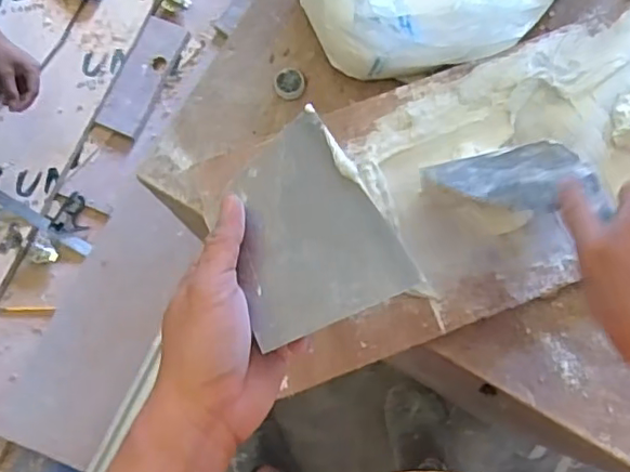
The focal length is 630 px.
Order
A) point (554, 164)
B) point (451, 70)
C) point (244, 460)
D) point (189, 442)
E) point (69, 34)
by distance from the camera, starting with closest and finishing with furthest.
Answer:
point (189, 442), point (554, 164), point (451, 70), point (244, 460), point (69, 34)

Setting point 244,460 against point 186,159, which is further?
point 244,460

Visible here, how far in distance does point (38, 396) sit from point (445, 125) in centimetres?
116.0

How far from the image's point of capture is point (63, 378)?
137.3 cm

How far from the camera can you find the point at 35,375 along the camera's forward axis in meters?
1.383

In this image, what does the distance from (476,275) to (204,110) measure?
0.309m

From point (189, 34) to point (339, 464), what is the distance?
1056 mm

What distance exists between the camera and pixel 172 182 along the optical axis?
0.618 meters

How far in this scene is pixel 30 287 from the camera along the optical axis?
1.399 metres

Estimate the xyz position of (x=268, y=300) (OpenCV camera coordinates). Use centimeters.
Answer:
(-2.7, 3.8, 37.0)

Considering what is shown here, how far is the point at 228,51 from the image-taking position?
0.640 m

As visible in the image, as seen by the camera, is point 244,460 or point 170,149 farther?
point 244,460

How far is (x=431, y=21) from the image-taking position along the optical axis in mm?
461

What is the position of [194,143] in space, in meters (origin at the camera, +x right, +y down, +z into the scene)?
(-0.120, -0.092, 0.625)

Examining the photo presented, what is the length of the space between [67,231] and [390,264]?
4.018 ft

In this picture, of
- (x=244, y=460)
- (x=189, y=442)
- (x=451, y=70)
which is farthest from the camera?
(x=244, y=460)

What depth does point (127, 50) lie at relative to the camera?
57.80 inches

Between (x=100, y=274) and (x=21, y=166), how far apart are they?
312mm

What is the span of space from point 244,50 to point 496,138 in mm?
266

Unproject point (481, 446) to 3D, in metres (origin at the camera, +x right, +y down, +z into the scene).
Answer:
(0.373, 0.473, 1.412)

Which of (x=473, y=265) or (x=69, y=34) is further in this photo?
(x=69, y=34)

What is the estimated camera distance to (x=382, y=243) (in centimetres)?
34.0

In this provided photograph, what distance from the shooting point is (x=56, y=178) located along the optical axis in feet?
4.678
